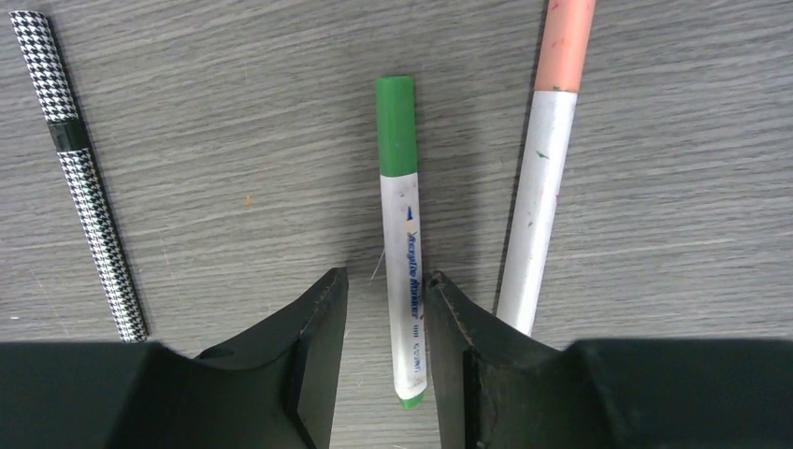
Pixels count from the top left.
Q1. A pointer held at the teal-tipped white pen located at (395,86) should indicate the slim dark grey pen located at (31,25). Which way in the image does it aim horizontally, left or right?
A1. left

Q2. Should a gripper that must stay clear of the teal-tipped white pen located at (395,86) avoid moving left from the slim dark grey pen located at (31,25), as seen by the camera?
A2. no

